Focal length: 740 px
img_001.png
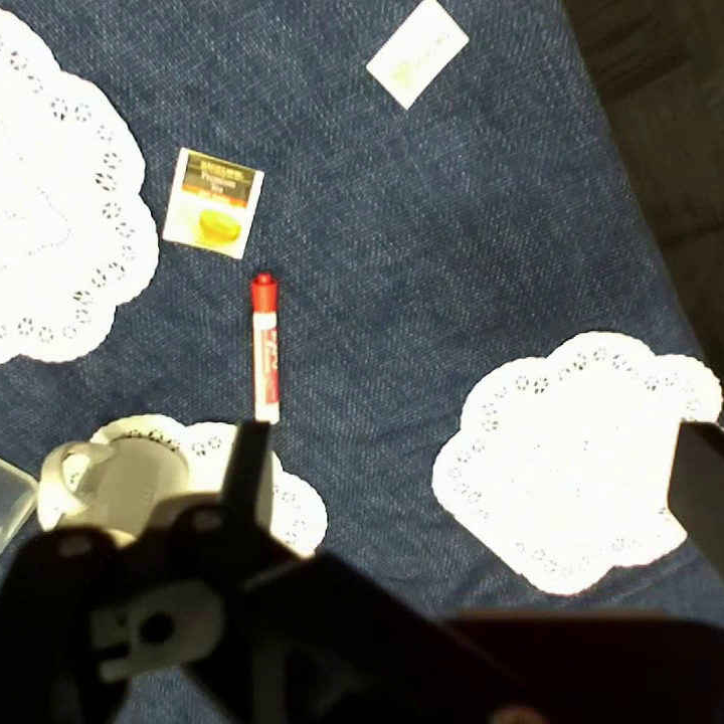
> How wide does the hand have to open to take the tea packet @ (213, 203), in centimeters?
Approx. 5.7 cm
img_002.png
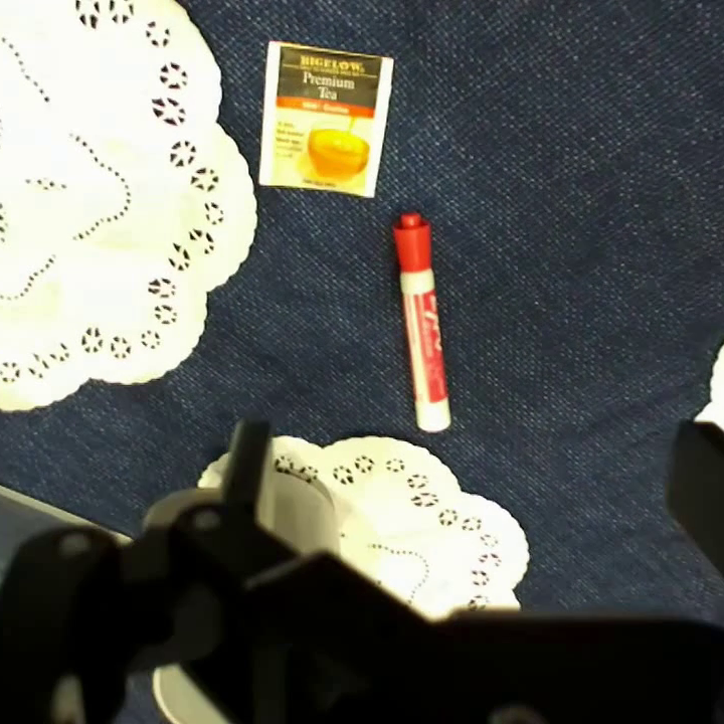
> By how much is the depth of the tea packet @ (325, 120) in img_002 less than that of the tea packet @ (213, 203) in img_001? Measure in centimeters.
16.4 cm
